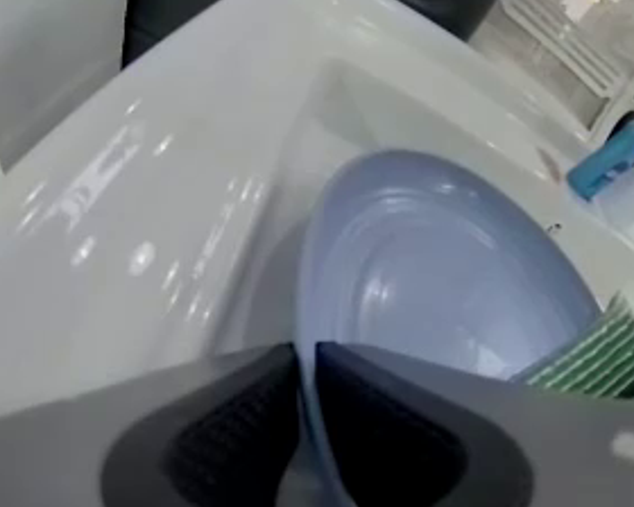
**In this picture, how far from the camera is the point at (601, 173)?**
279 millimeters from the camera.

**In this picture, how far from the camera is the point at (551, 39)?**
563 millimeters from the camera.

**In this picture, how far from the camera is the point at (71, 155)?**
77 millimeters from the camera.

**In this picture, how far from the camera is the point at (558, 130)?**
317 millimeters from the camera.

